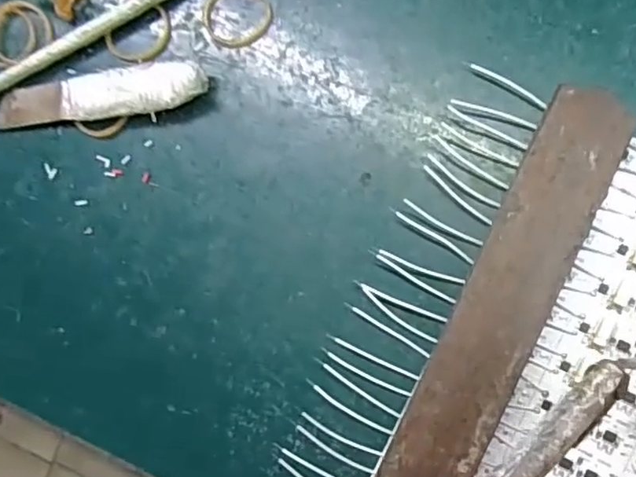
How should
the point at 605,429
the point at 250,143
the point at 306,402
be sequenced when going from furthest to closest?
the point at 250,143, the point at 306,402, the point at 605,429

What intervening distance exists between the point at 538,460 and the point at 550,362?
0.076m

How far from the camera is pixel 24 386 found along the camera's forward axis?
30.3 centimetres

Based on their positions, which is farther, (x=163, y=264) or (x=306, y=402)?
(x=163, y=264)

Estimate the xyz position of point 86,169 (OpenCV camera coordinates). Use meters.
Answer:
(-0.099, -0.028, 0.312)

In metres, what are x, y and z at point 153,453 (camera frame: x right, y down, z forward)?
(-0.071, 0.096, 0.285)

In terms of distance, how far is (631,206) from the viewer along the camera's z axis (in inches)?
9.56

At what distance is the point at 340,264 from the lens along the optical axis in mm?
274

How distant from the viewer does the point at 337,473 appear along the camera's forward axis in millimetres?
261

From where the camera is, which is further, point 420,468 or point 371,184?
point 371,184

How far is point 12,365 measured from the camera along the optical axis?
307 millimetres

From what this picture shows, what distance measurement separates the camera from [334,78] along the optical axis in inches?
11.38

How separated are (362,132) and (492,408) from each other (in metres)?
0.130

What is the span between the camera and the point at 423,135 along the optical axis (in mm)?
273

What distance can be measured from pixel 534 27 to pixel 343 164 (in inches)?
3.94

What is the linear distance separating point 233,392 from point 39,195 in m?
0.126

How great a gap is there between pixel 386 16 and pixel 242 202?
0.334ft

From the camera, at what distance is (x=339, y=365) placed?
0.856 ft

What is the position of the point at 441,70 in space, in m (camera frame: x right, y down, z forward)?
(0.054, -0.071, 0.276)

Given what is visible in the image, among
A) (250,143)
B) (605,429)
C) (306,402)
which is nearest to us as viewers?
(605,429)

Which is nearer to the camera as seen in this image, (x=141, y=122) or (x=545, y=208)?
(x=545, y=208)

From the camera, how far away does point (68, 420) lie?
0.966 feet

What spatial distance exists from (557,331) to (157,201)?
18.5 cm
